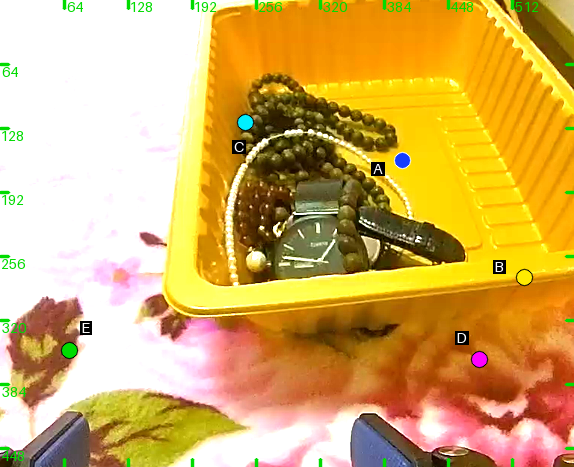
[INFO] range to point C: 32.8 cm
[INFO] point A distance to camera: 33.7 cm
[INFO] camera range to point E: 24.5 cm
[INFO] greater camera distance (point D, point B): point D
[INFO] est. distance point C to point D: 18.6 cm
